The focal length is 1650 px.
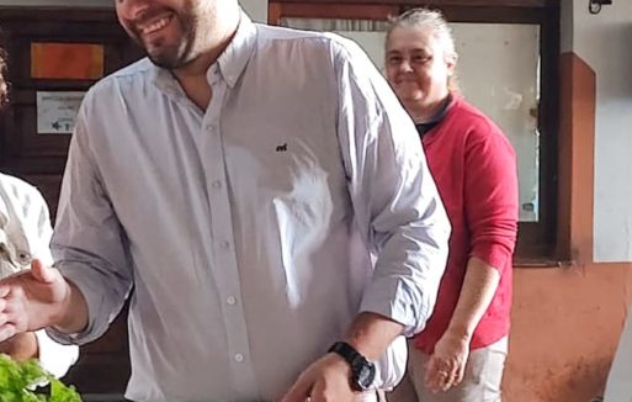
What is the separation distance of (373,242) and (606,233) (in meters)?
6.27

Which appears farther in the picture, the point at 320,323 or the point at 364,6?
the point at 364,6

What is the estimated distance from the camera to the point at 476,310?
4.71 meters

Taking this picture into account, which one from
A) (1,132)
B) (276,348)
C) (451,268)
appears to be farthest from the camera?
(1,132)

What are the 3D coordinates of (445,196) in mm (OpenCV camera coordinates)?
(382, -13, 4855)

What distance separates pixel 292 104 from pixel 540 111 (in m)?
6.37

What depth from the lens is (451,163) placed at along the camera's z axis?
16.0ft

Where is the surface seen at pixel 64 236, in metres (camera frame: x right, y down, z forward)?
(-0.47, 0.07, 3.07)

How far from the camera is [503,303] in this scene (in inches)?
199

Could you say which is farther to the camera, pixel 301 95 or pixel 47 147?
pixel 47 147

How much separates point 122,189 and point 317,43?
446mm

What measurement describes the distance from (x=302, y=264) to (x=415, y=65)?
2.20 meters

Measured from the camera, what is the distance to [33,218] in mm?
3358

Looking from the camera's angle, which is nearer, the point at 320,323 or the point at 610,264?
the point at 320,323

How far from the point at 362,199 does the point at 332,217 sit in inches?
2.6

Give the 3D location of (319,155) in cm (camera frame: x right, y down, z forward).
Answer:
(1, -8, 296)

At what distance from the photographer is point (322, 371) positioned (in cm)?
276

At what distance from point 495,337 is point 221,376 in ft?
7.09

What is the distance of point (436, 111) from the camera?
5.03m

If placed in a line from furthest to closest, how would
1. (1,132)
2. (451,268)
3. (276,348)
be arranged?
1. (1,132)
2. (451,268)
3. (276,348)

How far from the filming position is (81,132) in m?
3.13

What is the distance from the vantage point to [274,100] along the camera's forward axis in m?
2.96

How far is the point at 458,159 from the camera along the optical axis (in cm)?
489
